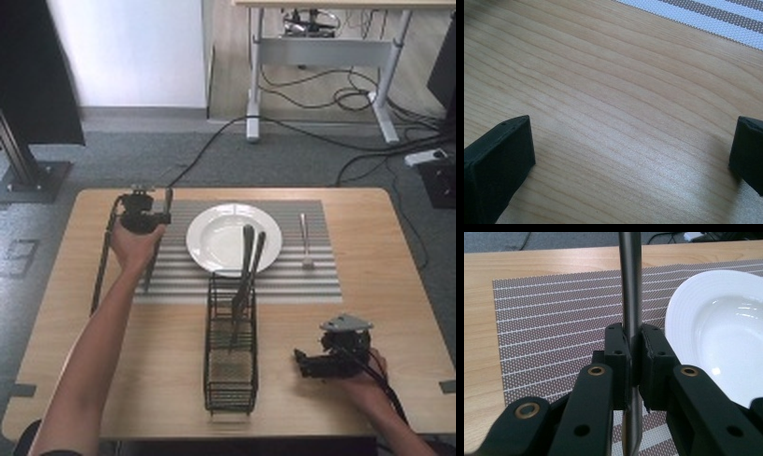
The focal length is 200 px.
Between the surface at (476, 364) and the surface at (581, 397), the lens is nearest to the surface at (581, 397).
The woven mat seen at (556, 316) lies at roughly 19 cm from the camera.
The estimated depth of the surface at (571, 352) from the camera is 18 cm.
